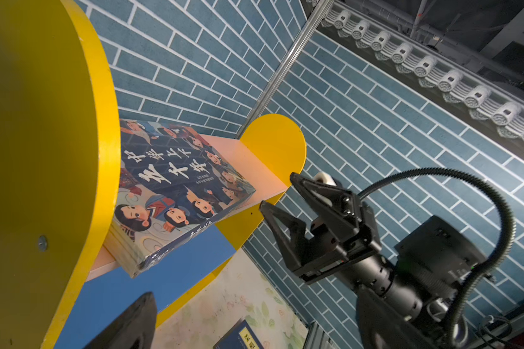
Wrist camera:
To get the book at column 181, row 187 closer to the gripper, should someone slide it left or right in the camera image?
right
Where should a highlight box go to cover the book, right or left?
left
